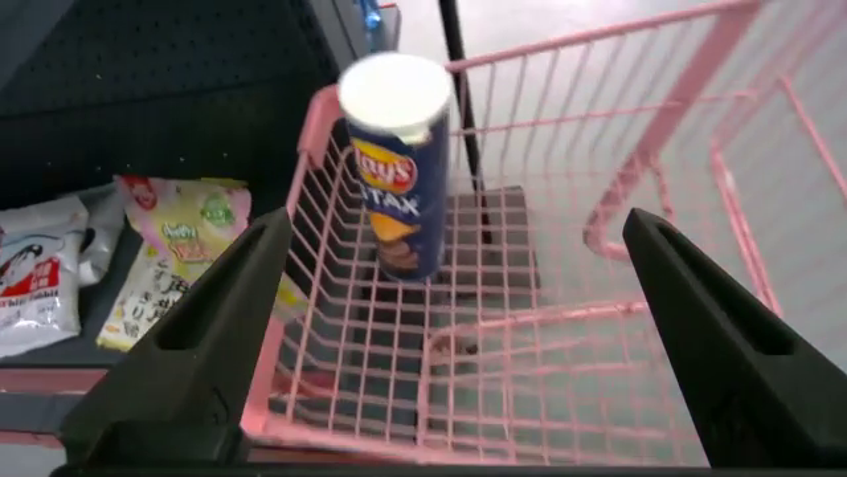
Let's figure out how wide the blue can at (399,137) is. Tell me briefly.
The blue can at (399,137): about 2.5 inches.

